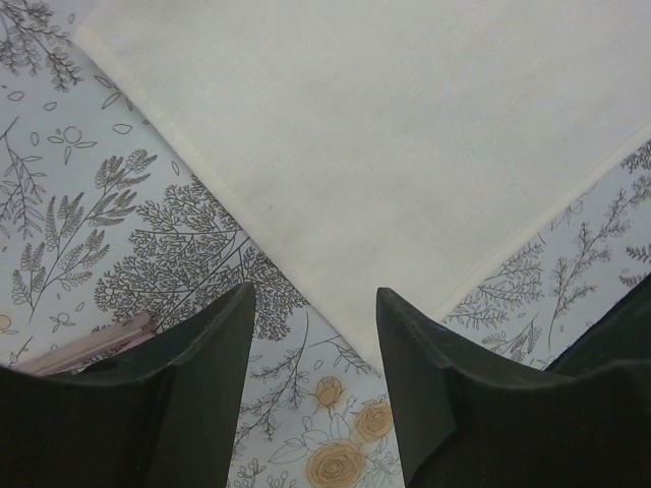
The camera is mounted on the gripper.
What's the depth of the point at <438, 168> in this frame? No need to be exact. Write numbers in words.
two hundred thirty millimetres
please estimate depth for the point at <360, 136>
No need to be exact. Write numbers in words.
two hundred nineteen millimetres
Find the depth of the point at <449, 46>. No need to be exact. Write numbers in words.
two hundred seventeen millimetres
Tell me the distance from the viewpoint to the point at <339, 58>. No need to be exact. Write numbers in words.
two hundred ten millimetres
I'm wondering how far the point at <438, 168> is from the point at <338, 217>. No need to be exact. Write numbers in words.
sixty-five millimetres
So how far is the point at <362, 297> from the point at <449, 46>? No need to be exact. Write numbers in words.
one hundred forty-nine millimetres
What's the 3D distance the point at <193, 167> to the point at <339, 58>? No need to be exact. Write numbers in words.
ninety-six millimetres
